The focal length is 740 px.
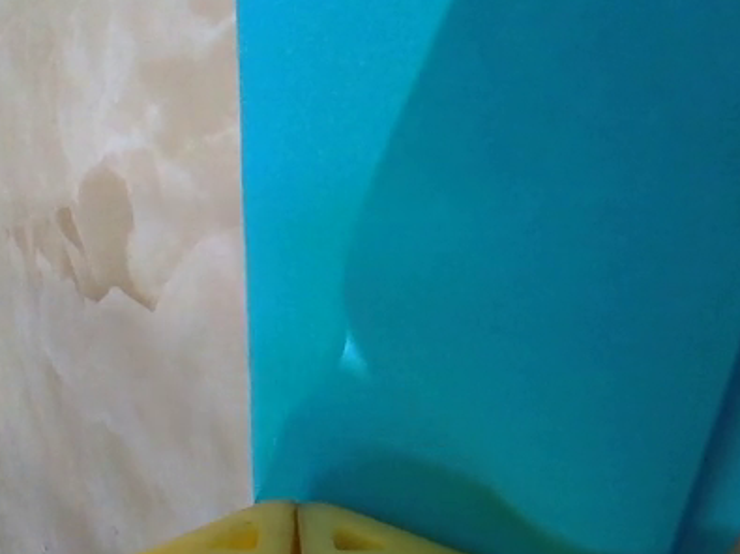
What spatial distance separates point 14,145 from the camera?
0.17 m

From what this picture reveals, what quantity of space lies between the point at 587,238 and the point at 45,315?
0.503 feet

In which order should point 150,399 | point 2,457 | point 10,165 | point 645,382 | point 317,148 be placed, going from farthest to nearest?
1. point 2,457
2. point 10,165
3. point 150,399
4. point 317,148
5. point 645,382

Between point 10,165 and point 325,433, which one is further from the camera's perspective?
point 10,165

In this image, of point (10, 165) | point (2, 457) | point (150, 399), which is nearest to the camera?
point (150, 399)

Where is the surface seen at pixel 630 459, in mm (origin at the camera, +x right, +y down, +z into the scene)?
(21, 15, 64)

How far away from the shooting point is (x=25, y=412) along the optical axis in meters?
0.21

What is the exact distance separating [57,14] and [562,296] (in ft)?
0.40

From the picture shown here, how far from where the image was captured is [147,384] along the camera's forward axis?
0.456ft

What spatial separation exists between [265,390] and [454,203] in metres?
0.05

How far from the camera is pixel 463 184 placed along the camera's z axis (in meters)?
0.07

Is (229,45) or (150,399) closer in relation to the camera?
(229,45)

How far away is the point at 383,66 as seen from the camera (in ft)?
0.24

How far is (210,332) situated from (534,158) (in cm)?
6.8

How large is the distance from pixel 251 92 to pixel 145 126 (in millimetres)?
35

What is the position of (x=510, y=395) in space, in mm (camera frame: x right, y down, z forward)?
(13, 11, 71)

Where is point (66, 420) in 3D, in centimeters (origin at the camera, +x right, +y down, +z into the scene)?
(-7.7, 3.6, 18.1)

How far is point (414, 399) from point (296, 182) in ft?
0.10

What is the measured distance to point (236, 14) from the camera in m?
0.10

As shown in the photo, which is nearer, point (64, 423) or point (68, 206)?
point (68, 206)

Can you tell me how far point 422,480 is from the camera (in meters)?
0.08

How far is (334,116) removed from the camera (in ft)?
0.27

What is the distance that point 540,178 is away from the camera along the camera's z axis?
64 mm
